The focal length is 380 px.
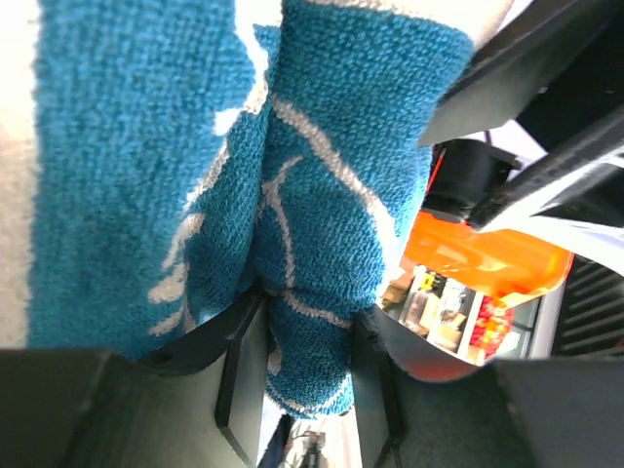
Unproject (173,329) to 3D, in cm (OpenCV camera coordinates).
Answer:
(-3.8, 2.5, 10.4)

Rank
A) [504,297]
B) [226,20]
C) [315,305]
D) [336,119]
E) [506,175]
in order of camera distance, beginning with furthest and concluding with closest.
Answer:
[504,297], [506,175], [315,305], [336,119], [226,20]

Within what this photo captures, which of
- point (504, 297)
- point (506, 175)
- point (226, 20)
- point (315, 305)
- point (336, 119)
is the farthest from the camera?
point (504, 297)

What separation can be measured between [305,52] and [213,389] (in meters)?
0.070

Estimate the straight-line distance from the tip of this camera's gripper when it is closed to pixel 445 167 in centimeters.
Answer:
31.7

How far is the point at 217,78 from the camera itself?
0.071 m

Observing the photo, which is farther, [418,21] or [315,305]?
[315,305]

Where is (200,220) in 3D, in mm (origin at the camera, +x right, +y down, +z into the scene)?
(-29, -4, 96)

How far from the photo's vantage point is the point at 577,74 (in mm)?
133

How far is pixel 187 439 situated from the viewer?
61mm

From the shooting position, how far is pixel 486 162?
39.6 centimetres

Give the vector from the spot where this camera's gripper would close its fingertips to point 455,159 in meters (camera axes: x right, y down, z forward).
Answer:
(0.155, -0.103, 0.258)

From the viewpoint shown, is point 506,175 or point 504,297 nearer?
point 506,175

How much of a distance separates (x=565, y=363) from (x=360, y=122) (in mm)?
68

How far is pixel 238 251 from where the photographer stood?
0.354 ft

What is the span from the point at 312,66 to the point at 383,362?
65 mm

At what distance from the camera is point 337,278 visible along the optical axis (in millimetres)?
110

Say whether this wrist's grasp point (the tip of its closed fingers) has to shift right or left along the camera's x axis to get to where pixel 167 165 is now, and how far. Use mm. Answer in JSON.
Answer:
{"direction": "left", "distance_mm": 27}

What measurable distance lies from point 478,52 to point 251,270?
0.090 m

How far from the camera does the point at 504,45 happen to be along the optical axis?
0.094 m

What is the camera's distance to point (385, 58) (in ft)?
0.263

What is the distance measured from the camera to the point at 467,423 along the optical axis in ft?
0.149

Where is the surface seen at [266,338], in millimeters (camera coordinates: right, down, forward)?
(-17, 36, 136)

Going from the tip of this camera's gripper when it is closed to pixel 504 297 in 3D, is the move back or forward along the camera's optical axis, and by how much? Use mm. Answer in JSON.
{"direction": "forward", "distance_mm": 655}

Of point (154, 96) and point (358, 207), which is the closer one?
point (154, 96)

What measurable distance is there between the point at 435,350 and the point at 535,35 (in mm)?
82

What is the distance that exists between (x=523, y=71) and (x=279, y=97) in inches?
2.77
